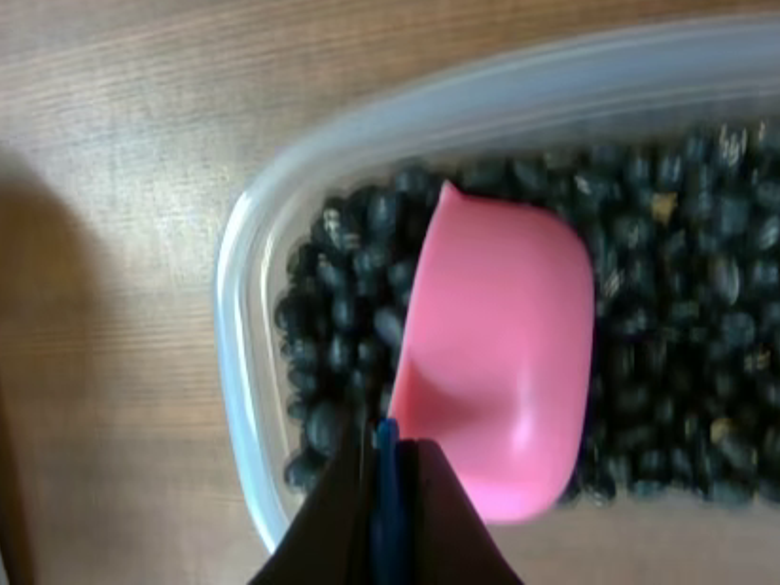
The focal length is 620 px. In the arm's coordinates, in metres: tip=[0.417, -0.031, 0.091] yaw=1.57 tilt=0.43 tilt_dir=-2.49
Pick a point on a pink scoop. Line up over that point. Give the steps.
Pink scoop: pixel (491, 387)
Going straight down, the gripper lands at: (422, 414)
Offset right in the picture ~ 0.012 m
Offset up in the picture ~ 0.004 m
Picture right, in the arm's axes = (cos(yaw), sin(yaw)) = (cos(1.57), sin(1.57)) = (0.001, 1.000)
Picture up, in the arm's axes = (-sin(yaw), cos(yaw)) = (-1.000, 0.001)
Move = offset right * picture right + offset up * picture up = 0.012 * (0.001, 1.000) + 0.004 * (-1.000, 0.001) = (-0.004, 0.012) m
Goal = tip + move = (0.417, -0.031) + (-0.004, 0.012) = (0.413, -0.019) m
Distance to move = sqrt((-0.004)**2 + 0.012**2) = 0.013 m
Lined up to begin with (within 0.02 m)? 0.013 < 0.02, so yes
